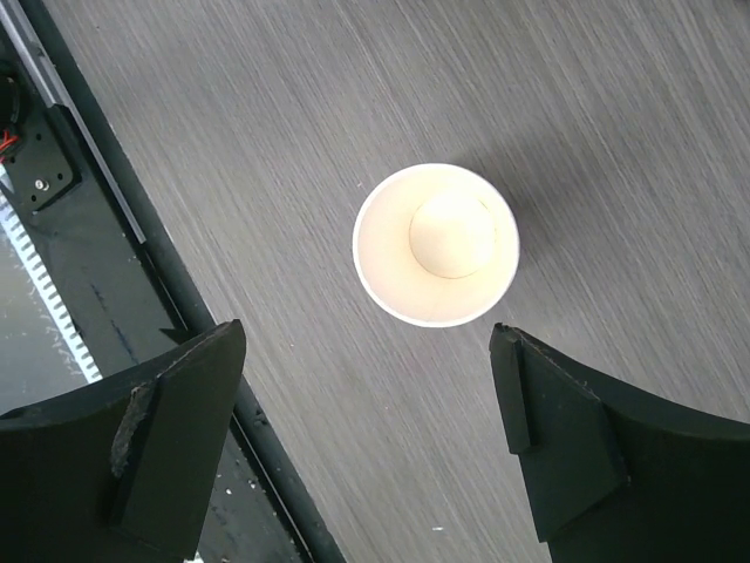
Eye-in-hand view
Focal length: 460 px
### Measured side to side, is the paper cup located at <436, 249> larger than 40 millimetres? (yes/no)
Yes

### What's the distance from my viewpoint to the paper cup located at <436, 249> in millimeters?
From where the picture was taken, the paper cup located at <436, 249> is about 333 millimetres away.

